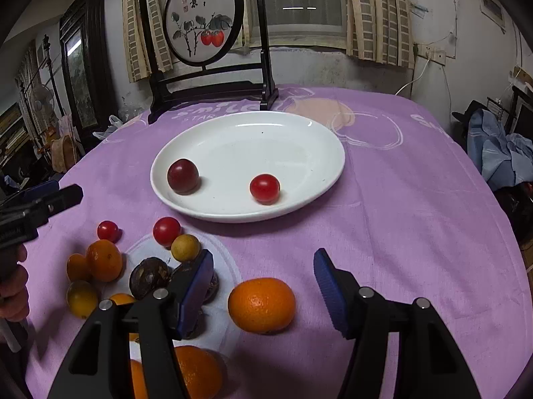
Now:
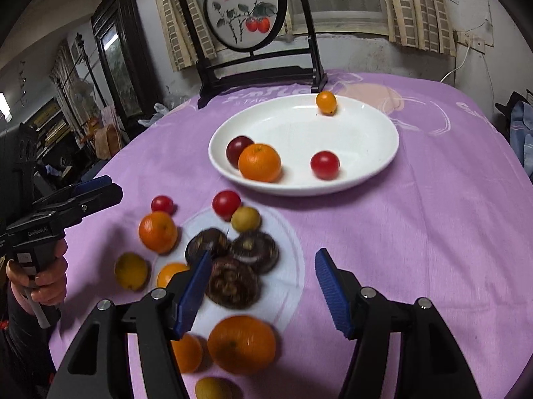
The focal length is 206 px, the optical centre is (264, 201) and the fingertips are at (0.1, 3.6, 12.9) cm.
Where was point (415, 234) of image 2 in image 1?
[361, 256]
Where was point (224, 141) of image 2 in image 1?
[165, 165]
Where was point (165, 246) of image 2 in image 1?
[111, 275]
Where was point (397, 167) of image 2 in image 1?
[343, 186]
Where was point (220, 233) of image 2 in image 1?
[160, 262]
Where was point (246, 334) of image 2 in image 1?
[190, 366]
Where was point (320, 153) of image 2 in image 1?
[260, 176]
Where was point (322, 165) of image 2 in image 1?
[262, 189]
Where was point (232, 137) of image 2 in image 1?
[173, 161]
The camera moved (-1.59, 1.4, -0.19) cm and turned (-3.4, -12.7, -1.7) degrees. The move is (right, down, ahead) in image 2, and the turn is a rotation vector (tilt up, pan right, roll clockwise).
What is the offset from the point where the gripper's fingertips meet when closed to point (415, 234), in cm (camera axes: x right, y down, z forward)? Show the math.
Match in image 1: (361, 256)
Lens distortion: large, but it mostly cancels out here
With the camera's turn undone = (361, 256) rotated by (3.4, 12.7, 1.7) degrees = (420, 254)
Shift in y = 254 - 234 = 20 px
Pixels from centre = 254 - 201 = 53 px
Depth = (focal length * move down - pixels from centre * move ahead) / shift = (206 * 1.4 - 53 * (-0.19)) / 20 = (288.4 - (-10.07)) / 20 = 298.47 / 20 = 14.9 cm
Right of the camera: about 13.7 cm
Down from the camera: about 3.0 cm
From the fingertips = (right, down, depth) - fingertips = (13.7, 3.0, 14.9) - (0.1, 3.6, 12.9) = (13.6, -0.6, 2.0) cm
Between the fingers? no
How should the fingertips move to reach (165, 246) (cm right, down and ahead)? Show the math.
Match in image 1: (111, 275)
Lens distortion: too large to triangulate
Depth: about 18.9 cm
Right of the camera: about -10.2 cm
Down from the camera: about 4.7 cm
From the fingertips = (right, down, depth) - fingertips = (-10.2, 4.7, 18.9) - (0.1, 3.6, 12.9) = (-10.3, 1.1, 6.0) cm
Between the fingers? no
